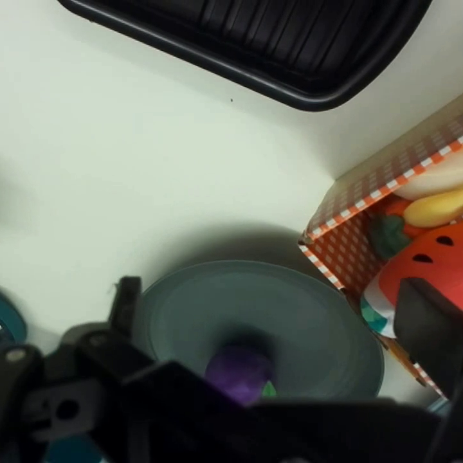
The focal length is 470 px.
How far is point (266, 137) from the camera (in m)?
0.39
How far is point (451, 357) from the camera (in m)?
0.13
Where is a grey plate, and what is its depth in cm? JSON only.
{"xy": [226, 301], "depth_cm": 48.3}
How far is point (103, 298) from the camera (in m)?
0.53
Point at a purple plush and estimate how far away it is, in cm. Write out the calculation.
Pixel: (240, 370)
Endpoints: (213, 357), (264, 386)
Apparent size = √((264 − 213)² + (386 − 357)²) = 59 px
True size ≈ 5.7 cm
Distance from the camera = focal length × true size ÷ apparent size = 470 × 5.7 ÷ 59 = 45.4 cm
